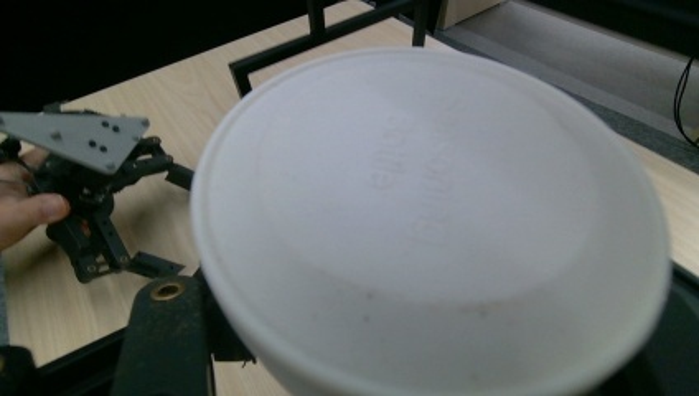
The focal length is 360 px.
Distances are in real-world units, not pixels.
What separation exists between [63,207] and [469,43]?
1.735m

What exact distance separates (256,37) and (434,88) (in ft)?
1.957

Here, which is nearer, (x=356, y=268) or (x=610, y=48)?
(x=356, y=268)

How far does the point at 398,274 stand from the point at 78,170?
0.316 m

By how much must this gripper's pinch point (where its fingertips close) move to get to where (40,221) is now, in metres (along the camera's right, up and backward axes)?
(-0.242, -0.012, -0.157)

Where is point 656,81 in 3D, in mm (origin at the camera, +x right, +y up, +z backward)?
(1218, 459, -1408)

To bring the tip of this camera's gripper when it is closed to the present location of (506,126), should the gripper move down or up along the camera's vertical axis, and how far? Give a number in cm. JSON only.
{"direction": "up", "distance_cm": 2.4}

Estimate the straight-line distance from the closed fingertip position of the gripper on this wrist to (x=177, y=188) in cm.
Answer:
34.8

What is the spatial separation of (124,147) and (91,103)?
306 mm

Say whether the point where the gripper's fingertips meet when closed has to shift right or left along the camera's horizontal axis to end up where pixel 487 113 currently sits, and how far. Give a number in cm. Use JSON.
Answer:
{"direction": "right", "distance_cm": 2.7}

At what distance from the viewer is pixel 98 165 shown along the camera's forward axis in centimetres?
26.4

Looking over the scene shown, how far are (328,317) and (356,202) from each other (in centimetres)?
2.5

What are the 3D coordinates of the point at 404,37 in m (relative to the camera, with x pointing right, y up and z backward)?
(0.090, 0.260, -0.579)

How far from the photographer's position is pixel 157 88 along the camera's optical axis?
0.524 meters

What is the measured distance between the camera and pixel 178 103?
0.498 metres

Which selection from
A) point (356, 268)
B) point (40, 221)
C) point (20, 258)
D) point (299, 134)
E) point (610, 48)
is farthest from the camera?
point (610, 48)

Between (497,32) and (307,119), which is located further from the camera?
(497,32)

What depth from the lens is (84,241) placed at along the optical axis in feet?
0.938

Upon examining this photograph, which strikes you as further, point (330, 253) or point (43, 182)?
point (43, 182)

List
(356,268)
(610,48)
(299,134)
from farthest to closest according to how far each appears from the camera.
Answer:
1. (610,48)
2. (299,134)
3. (356,268)

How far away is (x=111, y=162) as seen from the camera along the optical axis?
0.270 metres

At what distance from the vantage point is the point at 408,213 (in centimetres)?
7.3

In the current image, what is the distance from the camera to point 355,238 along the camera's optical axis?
0.227 ft

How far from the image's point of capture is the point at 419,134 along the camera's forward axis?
3.45 inches

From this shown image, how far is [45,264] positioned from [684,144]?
1.663 m

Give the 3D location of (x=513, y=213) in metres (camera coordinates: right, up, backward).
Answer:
(0.034, -0.003, -0.073)

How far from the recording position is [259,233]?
0.231ft
